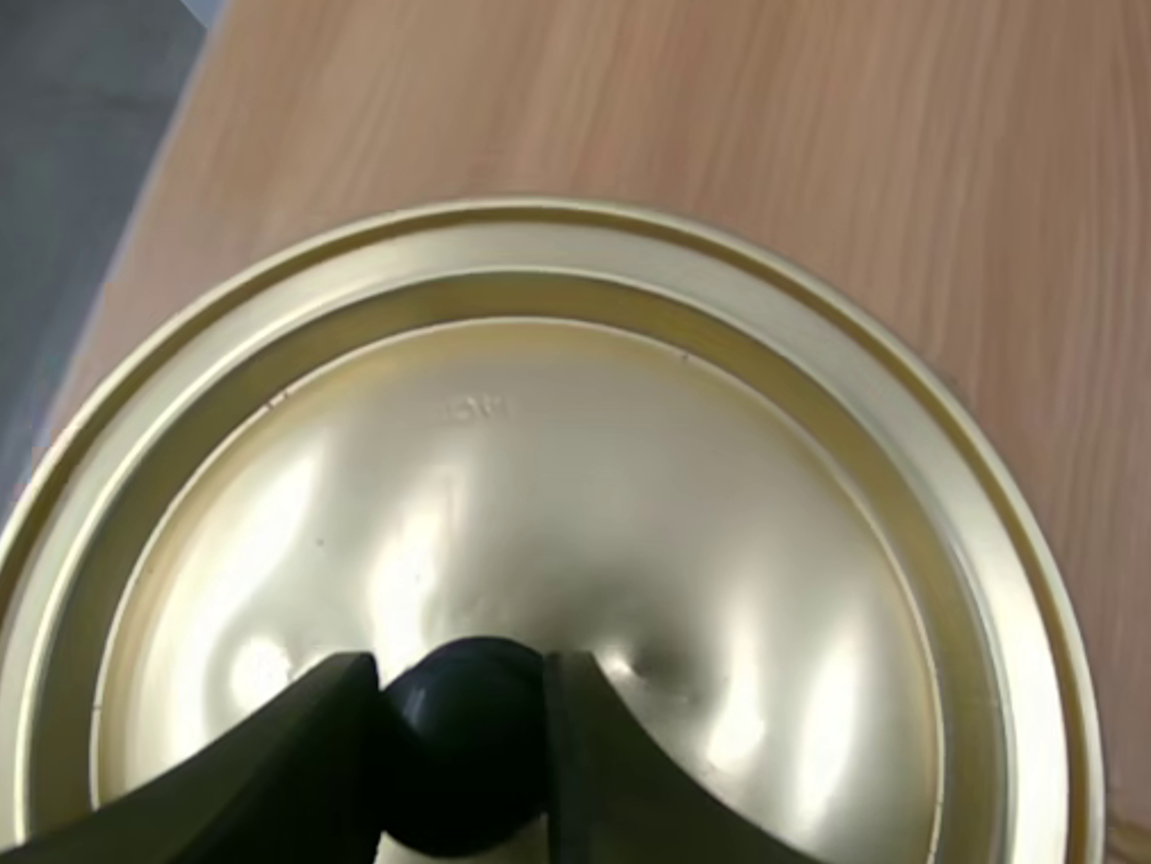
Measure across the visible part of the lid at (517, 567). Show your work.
Physical size ≈ 17.2 cm
Endpoints: (24, 499), (1078, 645)
Size in pixels = √((1078 − 24)² + (645 − 499)²) = 1064 px
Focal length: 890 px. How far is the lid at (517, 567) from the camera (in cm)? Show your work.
Distance from the camera = focal length × physical size ÷ size in pixels = 890 × 17.2 ÷ 1064 = 14.4 cm
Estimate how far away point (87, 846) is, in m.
0.07
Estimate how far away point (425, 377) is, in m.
0.16
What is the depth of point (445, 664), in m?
0.12
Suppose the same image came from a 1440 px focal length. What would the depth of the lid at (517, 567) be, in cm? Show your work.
Distance from the camera = focal length × physical size ÷ size in pixels = 1440 × 17.2 ÷ 1064 = 23.3 cm
